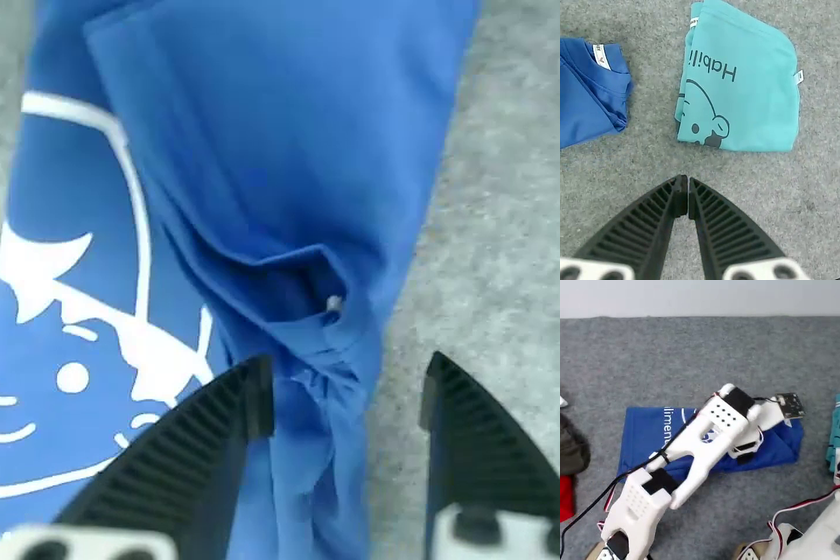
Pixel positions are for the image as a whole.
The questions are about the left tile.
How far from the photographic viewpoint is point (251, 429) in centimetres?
12.0

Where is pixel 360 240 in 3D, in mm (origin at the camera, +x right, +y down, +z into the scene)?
(22, -11, 144)

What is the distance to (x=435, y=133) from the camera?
13.8 centimetres

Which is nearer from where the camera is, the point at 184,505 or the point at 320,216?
the point at 184,505

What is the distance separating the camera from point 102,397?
0.178 m

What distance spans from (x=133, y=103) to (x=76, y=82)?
16mm

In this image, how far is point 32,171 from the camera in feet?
0.495

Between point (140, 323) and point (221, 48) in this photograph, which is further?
point (140, 323)

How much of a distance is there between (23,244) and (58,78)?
4.8 cm

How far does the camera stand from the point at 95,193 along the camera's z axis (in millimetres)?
152

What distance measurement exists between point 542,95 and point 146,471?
0.467ft

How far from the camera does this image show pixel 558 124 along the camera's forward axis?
0.495 feet

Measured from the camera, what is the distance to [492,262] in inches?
6.54

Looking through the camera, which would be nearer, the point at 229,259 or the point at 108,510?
the point at 108,510

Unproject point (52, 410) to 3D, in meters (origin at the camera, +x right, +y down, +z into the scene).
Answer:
(-0.076, 0.044, 0.181)

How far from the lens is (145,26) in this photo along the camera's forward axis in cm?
13.7

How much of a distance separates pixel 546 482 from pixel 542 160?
0.345 ft
